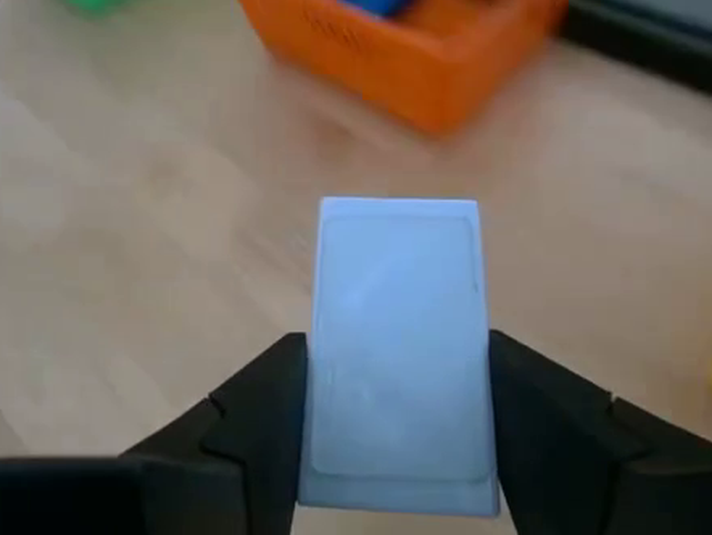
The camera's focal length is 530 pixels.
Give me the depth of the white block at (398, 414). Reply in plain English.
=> Maybe 9.2 cm.
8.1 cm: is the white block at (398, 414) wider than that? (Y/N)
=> N
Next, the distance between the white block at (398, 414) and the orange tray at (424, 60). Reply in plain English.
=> I get 15.4 cm.
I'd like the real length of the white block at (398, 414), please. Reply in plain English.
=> 5.8 cm or so.
